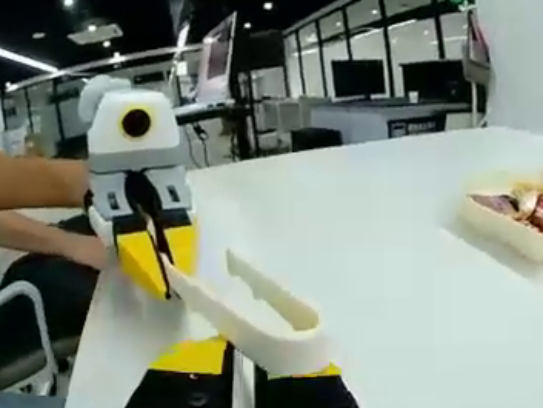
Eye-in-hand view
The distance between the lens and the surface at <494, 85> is 202.8 cm.
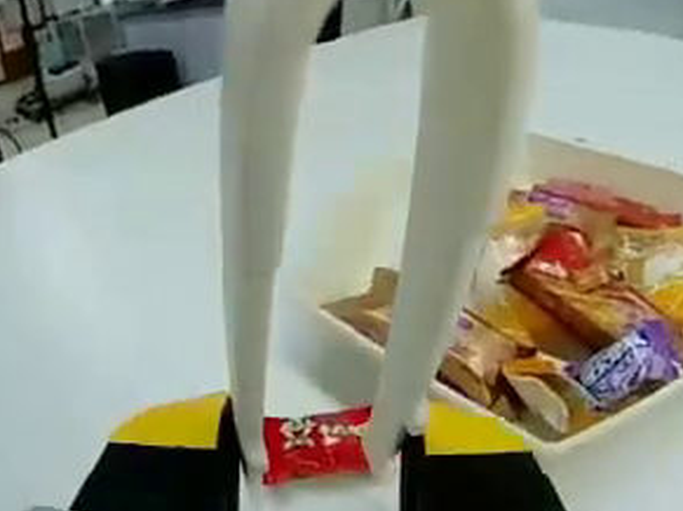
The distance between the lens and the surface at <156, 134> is 48.3 cm.
